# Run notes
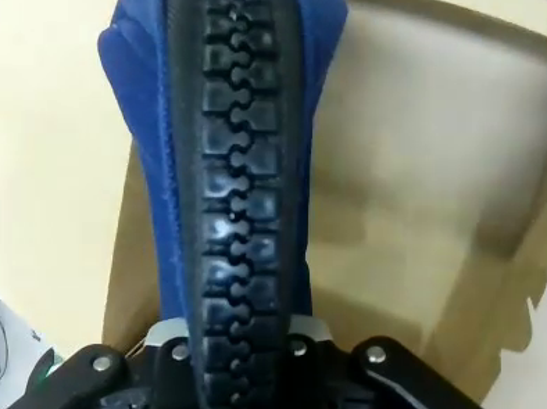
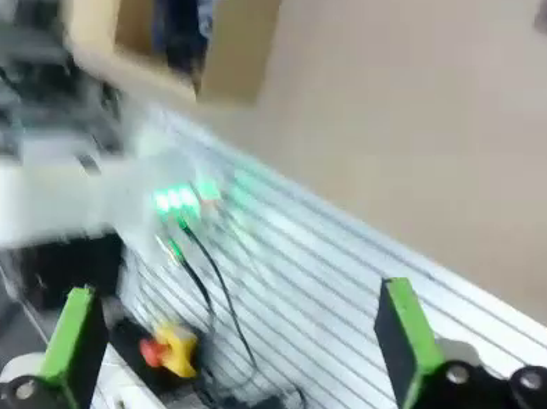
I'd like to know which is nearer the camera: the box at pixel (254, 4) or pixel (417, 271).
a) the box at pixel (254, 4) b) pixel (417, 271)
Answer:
a) the box at pixel (254, 4)
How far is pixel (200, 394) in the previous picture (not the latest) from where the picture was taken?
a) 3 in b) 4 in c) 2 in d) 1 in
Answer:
b) 4 in
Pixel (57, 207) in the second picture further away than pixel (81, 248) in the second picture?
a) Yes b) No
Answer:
b) No
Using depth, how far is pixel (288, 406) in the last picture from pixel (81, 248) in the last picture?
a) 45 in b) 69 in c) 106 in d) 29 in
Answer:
b) 69 in
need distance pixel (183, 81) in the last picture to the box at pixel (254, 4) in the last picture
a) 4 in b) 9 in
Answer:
a) 4 in
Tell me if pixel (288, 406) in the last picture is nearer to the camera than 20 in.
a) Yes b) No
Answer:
b) No
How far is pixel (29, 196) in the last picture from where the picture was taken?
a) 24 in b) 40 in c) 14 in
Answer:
a) 24 in
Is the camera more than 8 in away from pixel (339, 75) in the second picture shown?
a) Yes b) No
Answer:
a) Yes
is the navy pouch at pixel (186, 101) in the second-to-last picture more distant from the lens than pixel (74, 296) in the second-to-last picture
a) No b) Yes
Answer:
a) No
